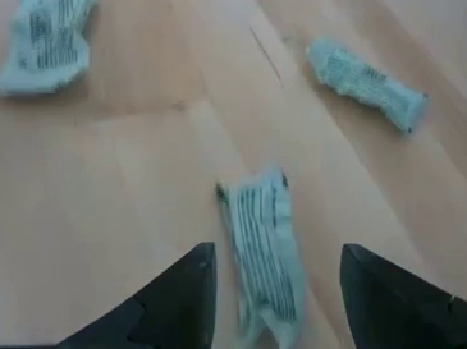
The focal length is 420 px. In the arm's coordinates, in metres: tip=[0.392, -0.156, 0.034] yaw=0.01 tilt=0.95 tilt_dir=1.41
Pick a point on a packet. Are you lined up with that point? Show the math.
Packet: at (262, 257)
Going straight down, the gripper lands at: (267, 280)
Offset right in the image ≈ -0.001 m
Offset up in the image ≈ 0.006 m
Image right, in the arm's axes = (cos(yaw), sin(yaw)) = (cos(0.01), sin(0.01)) = (1.000, 0.010)
Image up, in the arm's axes = (-sin(yaw), cos(yaw)) = (-0.010, 1.000)
Move = offset right · image right + offset up · image up = -0.001 · (1.000, 0.010) + 0.006 · (-0.010, 1.000) = (-0.001, 0.006) m
New position = tip + move = (0.392, -0.156) + (-0.001, 0.006) = (0.391, -0.150) m
Length of the move = √((-0.001)² + 0.006²) = 0.006 m
Lined up (within 0.02 m)? 0.006 < 0.02, so yes
